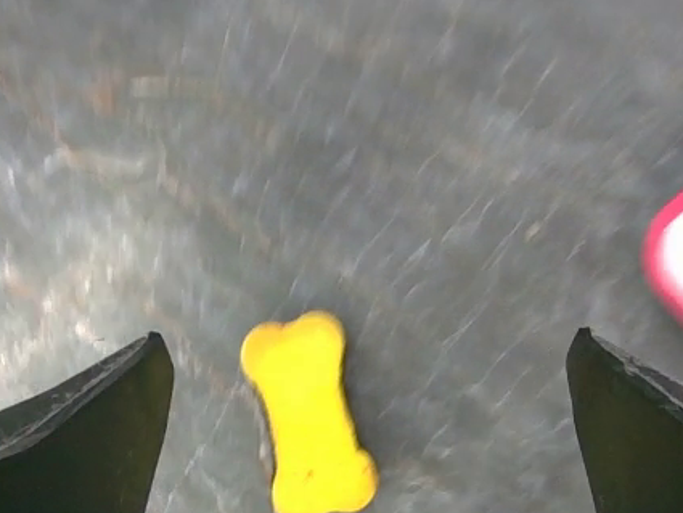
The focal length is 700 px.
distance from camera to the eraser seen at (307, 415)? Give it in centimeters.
24.7 centimeters
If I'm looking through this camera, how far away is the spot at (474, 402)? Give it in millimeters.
271 millimeters
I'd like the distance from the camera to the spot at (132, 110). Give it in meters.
0.281 meters
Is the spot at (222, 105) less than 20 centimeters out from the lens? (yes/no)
No
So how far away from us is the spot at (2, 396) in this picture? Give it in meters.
0.262 meters
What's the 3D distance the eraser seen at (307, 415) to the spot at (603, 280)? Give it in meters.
0.133 meters
